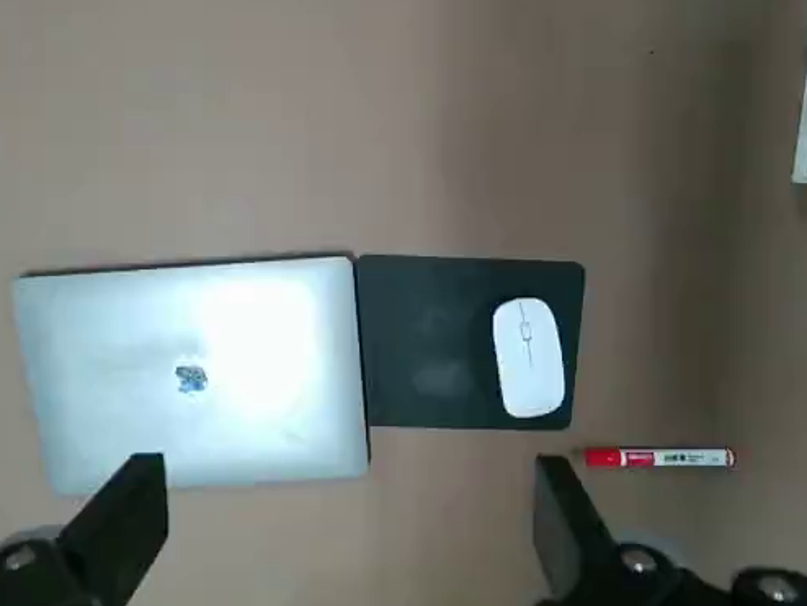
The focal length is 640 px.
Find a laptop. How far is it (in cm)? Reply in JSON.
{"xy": [219, 368], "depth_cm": 57.6}
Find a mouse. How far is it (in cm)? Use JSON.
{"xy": [528, 352], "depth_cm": 56.2}
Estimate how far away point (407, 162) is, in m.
0.56
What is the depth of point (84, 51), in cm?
53.6
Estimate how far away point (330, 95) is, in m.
0.55
